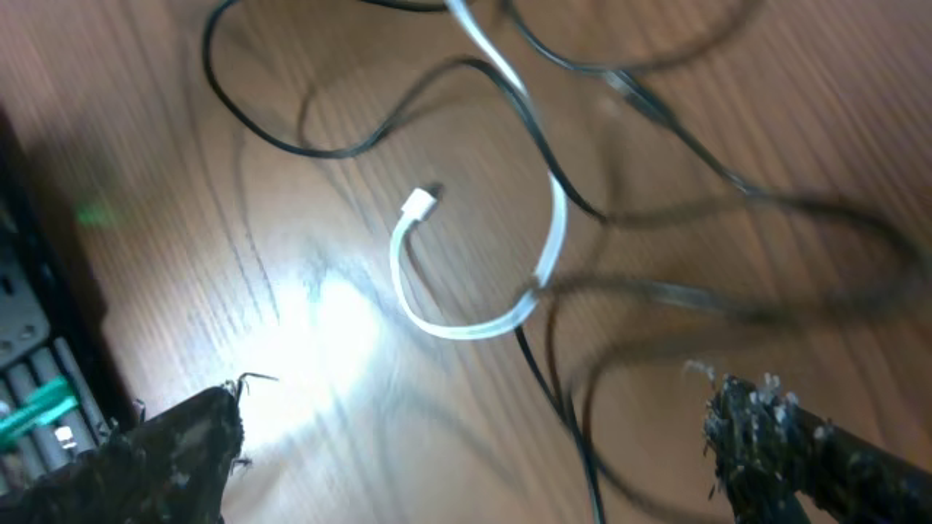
Operator: Where in the image do you see a white curl, and how far from the camera (in inches)?
Robot: column 463, row 332, 11.3 inches
Operator: Is the small plug at pixel column 424, row 205 located on the left relative to the gripper in this image? Return a boolean.
Robot: true
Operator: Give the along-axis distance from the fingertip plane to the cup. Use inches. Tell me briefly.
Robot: I don't see any cup in this image.
